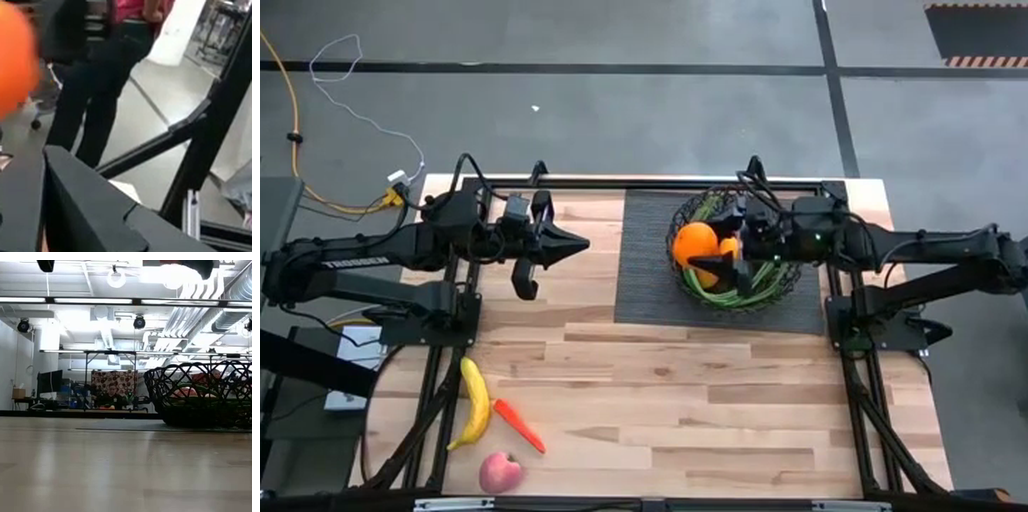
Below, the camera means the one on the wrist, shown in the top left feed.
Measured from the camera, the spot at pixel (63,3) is 0.35 m away.
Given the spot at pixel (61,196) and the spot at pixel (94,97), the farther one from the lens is the spot at pixel (94,97).
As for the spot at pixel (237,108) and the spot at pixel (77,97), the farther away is the spot at pixel (77,97).
